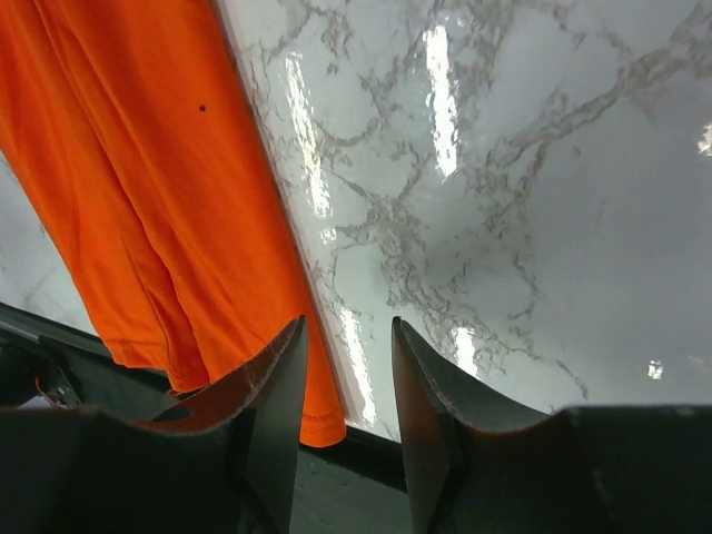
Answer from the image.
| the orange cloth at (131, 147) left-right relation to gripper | Left |
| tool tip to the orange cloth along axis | 3.5 inches |
